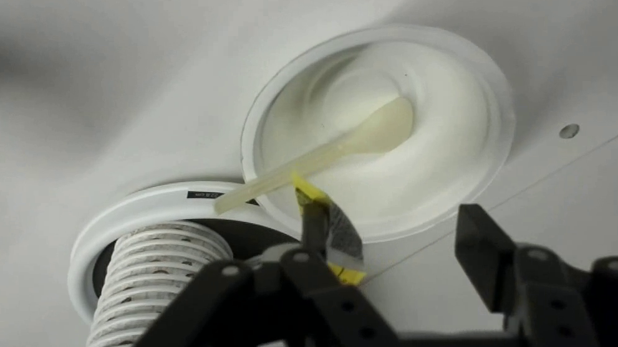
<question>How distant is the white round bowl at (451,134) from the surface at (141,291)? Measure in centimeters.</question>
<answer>approximately 21.9 cm</answer>
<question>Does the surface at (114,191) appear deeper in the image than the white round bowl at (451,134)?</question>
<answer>yes</answer>
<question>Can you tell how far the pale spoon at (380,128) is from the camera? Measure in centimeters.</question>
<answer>approximately 29.5 cm</answer>
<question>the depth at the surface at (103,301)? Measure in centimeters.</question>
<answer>approximately 29.8 cm</answer>
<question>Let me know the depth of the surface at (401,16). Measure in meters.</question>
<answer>approximately 0.261 m</answer>
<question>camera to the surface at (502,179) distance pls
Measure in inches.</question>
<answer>approximately 14.2 in</answer>
